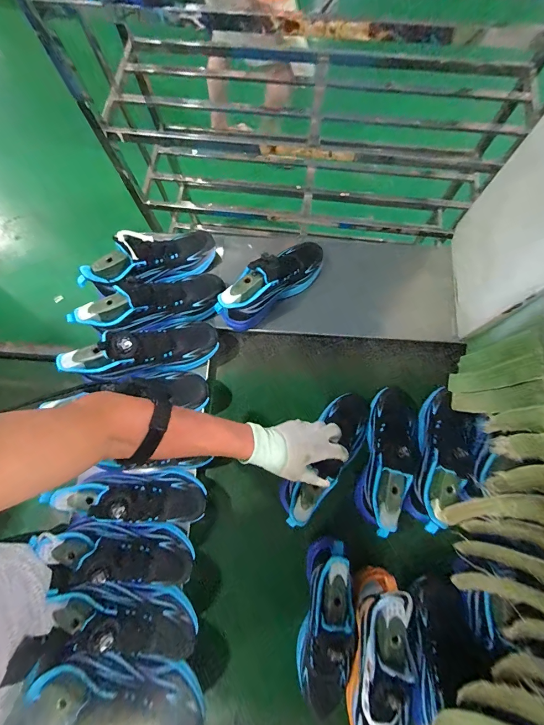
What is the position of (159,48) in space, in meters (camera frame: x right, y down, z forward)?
(-0.282, -0.788, 0.811)

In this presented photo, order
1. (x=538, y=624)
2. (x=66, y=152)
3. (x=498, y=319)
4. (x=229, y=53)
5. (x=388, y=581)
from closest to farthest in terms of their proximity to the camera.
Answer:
(x=538, y=624), (x=388, y=581), (x=498, y=319), (x=229, y=53), (x=66, y=152)

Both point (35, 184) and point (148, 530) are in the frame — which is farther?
point (35, 184)

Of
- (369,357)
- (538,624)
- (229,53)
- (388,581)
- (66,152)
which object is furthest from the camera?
(66,152)

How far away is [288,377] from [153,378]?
281 millimetres

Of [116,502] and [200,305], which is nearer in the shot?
[116,502]

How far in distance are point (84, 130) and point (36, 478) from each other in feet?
7.684

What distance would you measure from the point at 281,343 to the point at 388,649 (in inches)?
22.06

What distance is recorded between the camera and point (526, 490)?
47.0 cm

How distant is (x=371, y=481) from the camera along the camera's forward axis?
1.977ft

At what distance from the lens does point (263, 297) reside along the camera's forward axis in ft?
2.153

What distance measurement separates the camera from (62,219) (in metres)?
2.039

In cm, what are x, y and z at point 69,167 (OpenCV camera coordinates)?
(-123.5, -118.8, 197.3)

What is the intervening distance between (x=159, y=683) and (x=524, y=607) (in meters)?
0.571

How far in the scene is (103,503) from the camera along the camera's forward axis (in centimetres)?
51.9

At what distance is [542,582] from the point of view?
0.441 metres

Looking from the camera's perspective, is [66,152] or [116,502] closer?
[116,502]

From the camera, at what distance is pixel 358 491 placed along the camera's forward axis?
634 millimetres

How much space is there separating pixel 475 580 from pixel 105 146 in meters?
1.281

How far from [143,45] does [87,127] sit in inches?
56.22

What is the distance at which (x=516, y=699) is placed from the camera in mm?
422

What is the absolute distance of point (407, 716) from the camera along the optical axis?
1.804 ft

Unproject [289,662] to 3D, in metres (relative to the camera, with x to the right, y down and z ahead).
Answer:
(0.032, 0.554, 0.598)
